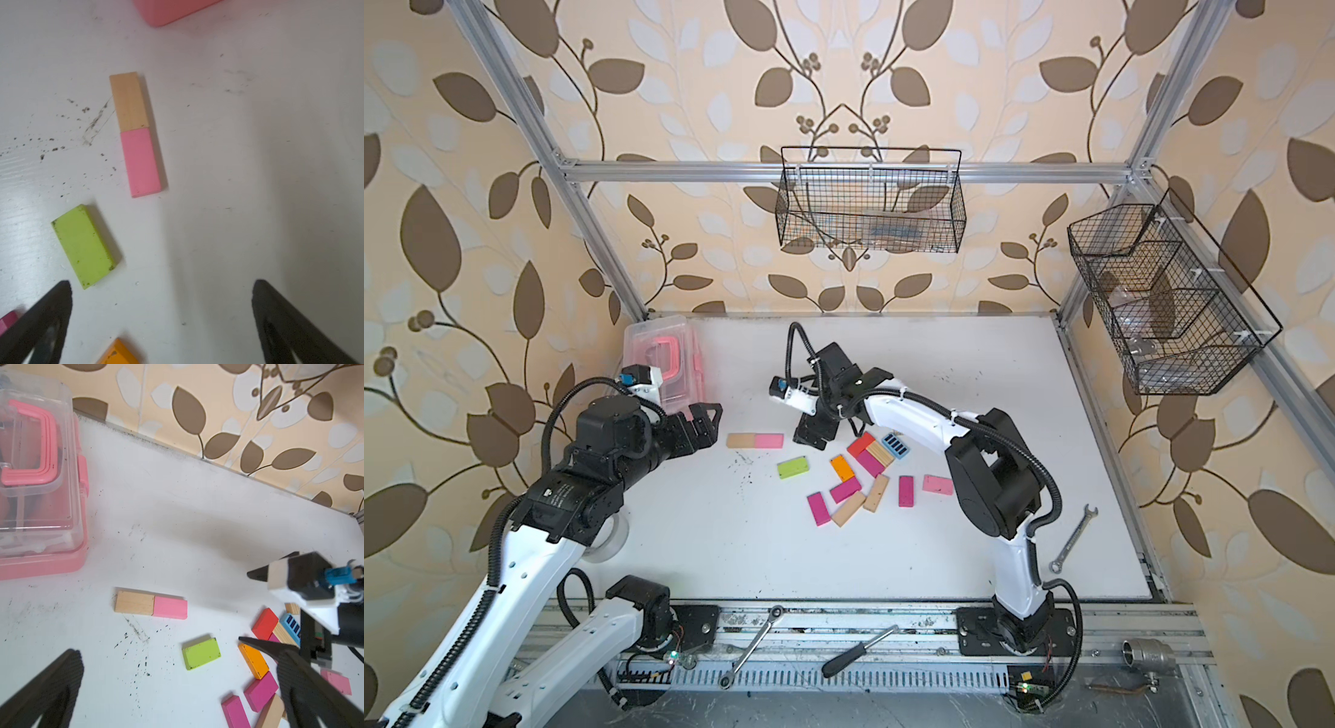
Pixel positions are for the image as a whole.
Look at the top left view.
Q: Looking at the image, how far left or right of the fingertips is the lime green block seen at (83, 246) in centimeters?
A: 6.5 centimeters left
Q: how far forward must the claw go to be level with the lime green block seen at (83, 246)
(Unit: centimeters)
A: 7.1 centimeters
